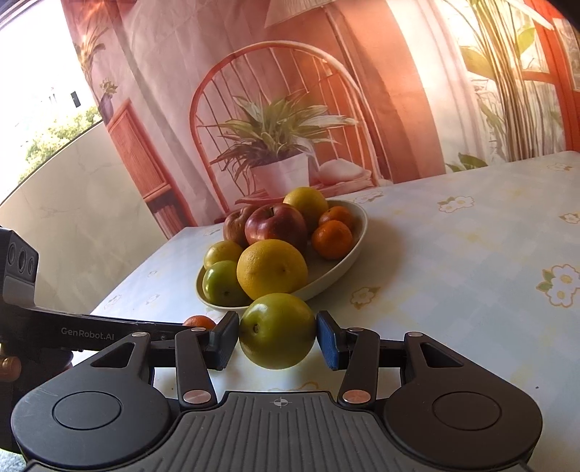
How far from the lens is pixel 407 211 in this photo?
28.1 centimetres

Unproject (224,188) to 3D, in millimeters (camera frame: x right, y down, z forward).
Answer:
(-134, -162, 651)

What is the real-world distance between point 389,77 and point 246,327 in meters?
0.451

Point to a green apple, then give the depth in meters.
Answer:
(277, 330), 0.127 meters

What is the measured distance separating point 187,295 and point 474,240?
1.067 feet

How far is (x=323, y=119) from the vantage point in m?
0.448

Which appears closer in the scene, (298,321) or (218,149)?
(298,321)

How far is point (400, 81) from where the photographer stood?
356 millimetres

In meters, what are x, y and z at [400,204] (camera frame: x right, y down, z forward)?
(0.148, -0.059, 0.301)

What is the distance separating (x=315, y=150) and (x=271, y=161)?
10.3 centimetres

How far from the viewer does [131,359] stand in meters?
0.069

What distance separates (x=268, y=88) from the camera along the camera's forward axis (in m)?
0.447

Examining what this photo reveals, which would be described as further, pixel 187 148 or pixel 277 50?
pixel 187 148

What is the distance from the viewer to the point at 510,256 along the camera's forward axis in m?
0.153

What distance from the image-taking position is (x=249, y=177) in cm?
59.9

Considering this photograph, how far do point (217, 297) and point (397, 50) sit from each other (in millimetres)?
458

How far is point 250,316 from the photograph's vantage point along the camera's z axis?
0.448ft

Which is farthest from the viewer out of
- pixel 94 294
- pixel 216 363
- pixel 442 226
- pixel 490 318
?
pixel 94 294
